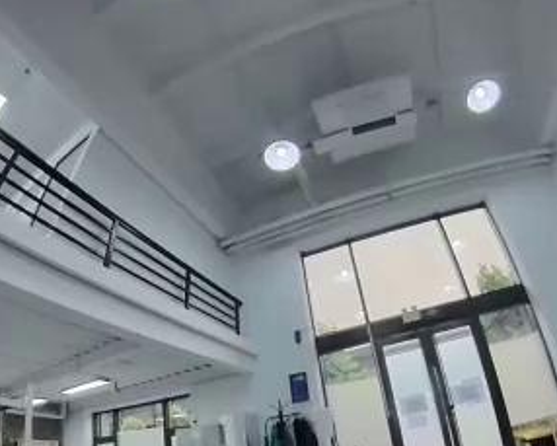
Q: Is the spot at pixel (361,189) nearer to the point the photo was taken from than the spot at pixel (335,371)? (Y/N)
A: N
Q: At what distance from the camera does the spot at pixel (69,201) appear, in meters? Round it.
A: That's 3.0 m.
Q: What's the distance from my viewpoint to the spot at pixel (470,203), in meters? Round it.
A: Roughly 5.0 m.
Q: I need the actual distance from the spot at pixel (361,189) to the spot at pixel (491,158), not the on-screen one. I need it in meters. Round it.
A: roughly 2.5 m
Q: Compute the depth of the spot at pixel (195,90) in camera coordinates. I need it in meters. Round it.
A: Its depth is about 4.7 m.
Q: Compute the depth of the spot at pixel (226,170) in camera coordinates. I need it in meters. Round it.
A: Maybe 5.8 m.
